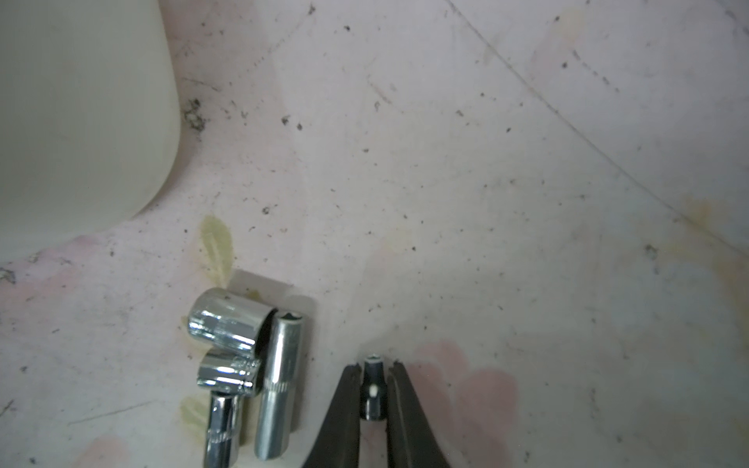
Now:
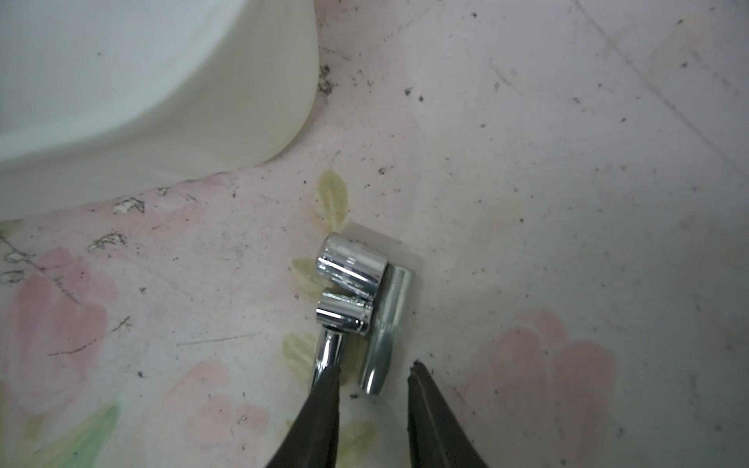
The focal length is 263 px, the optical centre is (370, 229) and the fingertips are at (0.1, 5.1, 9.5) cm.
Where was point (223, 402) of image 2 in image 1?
out of view
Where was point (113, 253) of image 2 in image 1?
out of view
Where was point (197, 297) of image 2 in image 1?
[85, 370]
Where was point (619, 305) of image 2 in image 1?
[517, 327]
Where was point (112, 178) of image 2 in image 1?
out of view
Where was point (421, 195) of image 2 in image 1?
[309, 233]
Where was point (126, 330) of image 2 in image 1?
[11, 415]
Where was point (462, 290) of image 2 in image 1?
[359, 329]
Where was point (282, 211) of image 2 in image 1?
[165, 266]
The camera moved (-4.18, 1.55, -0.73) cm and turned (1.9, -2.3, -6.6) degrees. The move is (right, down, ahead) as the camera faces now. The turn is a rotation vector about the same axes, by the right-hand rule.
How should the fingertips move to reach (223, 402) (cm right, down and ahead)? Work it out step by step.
Same point in image 1: out of view, so can't triangulate
Estimated depth ~ 11.5 cm
Right of the camera ~ -6.5 cm
Down from the camera ~ 7.1 cm
From the fingertips = (right, down, depth) - fingertips = (-6.5, 7.1, 11.5) - (0.1, 5.1, 9.5) = (-6.6, 2.0, 2.0) cm
Would the fingertips close on that exact spot? no
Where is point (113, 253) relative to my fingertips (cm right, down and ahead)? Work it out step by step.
Same point in image 1: out of view, so can't triangulate
Estimated depth ~ 12.7 cm
Right of the camera = (x - centre x) * depth / focal length = (113 - 370) * 12.7 / 263 = -12.4 cm
Down from the camera = (y - centre y) * depth / focal length = (253 - 229) * 12.7 / 263 = 1.2 cm
From the fingertips = (right, down, depth) - fingertips = (-12.4, 1.2, 12.7) - (0.1, 5.1, 9.5) = (-12.5, -3.9, 3.2) cm
Would the fingertips close on that exact spot? no
